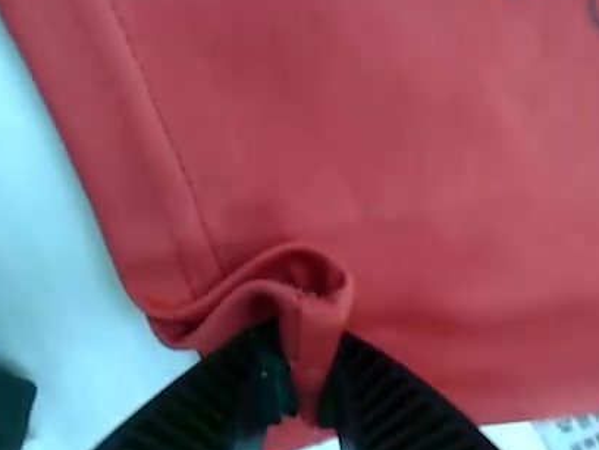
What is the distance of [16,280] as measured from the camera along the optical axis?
14.9cm

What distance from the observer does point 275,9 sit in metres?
0.12

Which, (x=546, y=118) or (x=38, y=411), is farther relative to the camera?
(x=38, y=411)

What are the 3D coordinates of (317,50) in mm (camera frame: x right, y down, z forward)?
(3, -32, 123)

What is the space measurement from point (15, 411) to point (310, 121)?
0.312 ft

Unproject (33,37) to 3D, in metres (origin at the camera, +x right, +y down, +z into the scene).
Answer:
(-0.048, -0.034, 0.124)

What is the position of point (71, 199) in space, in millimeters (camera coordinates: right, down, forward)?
(-48, -5, 142)

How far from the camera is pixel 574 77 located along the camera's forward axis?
0.12 meters

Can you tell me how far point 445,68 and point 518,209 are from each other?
32mm

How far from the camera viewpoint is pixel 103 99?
0.13m

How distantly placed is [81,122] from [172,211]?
0.02 m

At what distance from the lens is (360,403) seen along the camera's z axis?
0.11 metres

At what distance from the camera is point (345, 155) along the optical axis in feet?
0.42

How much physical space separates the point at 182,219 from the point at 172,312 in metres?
0.02

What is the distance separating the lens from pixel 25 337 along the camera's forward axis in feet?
0.50

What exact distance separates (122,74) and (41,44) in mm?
15

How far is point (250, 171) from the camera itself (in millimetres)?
129

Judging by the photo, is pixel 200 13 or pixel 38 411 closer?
pixel 200 13

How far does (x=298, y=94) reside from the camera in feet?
0.41

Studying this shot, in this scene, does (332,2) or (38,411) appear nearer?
(332,2)
